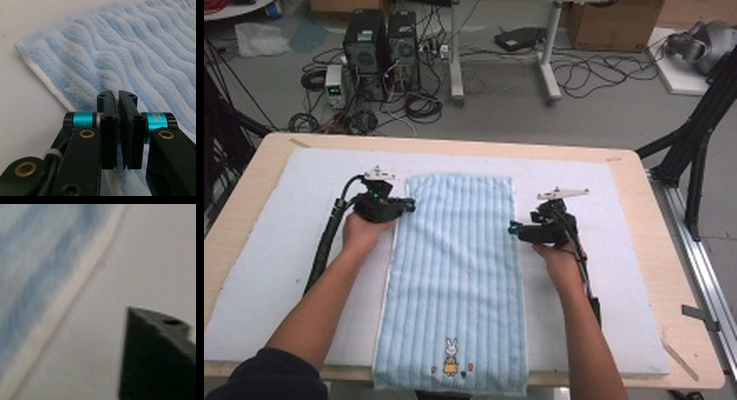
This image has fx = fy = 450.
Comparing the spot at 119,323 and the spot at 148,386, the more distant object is the spot at 119,323.
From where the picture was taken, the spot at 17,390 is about 130 mm away.
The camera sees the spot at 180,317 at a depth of 150 mm.
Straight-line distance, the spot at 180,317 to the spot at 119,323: 18 mm.
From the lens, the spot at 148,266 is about 160 mm away.
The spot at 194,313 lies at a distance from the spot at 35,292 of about 49 mm.
